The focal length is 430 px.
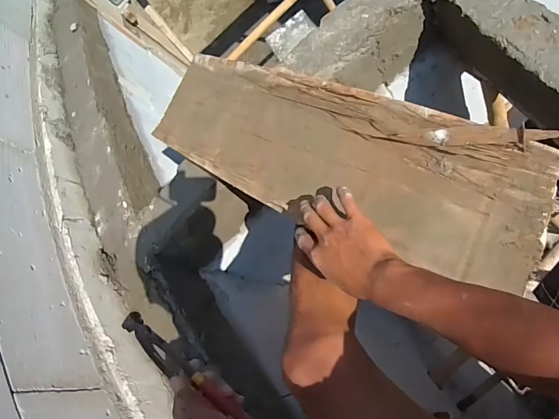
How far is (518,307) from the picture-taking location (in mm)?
299

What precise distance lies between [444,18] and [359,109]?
37.5 cm

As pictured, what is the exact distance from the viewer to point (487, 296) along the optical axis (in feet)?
1.071

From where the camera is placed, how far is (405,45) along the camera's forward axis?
0.786m

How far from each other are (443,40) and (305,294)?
2.075ft

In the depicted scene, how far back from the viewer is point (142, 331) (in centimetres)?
46.9

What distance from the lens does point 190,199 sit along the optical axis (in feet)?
2.718

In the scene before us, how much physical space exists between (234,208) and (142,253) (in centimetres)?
22.2

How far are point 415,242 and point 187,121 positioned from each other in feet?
1.723

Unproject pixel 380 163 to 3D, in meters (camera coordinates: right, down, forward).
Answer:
(0.123, -0.056, 0.511)

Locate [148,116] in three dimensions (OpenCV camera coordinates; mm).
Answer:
(-457, -299, 1388)

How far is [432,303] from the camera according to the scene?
35.8cm

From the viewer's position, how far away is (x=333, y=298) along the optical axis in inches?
21.58

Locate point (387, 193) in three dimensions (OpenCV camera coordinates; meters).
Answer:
(0.128, -0.019, 0.501)

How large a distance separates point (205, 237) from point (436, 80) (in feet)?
2.149

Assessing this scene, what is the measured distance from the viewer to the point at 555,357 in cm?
24.8

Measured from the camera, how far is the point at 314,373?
456mm
